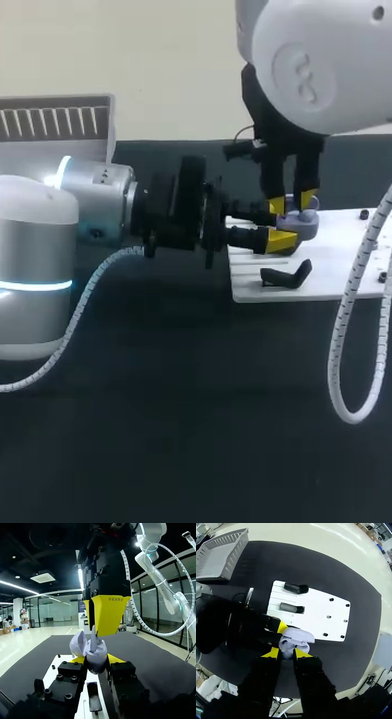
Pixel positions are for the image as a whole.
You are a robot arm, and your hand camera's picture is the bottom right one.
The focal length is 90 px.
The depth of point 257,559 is 229 mm.
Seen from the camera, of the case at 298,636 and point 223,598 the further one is point 223,598.
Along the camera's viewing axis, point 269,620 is 127 mm out.
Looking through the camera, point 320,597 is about 265 mm away.
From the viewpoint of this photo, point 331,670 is 297 mm away.
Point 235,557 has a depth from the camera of 190 mm.
